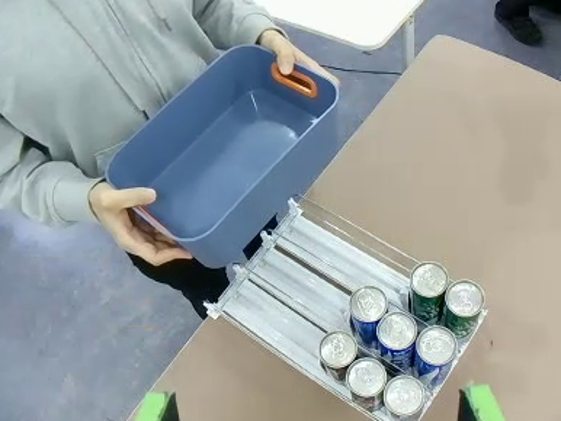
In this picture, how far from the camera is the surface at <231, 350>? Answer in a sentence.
The range from the camera to the surface at <231, 350> is 32.2 inches.
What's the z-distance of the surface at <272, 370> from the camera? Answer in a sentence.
The estimated depth of the surface at <272, 370> from the camera is 31.0 inches.
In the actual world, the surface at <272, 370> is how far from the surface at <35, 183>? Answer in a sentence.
The actual distance between the surface at <272, 370> and the surface at <35, 183> is close to 17.7 inches.
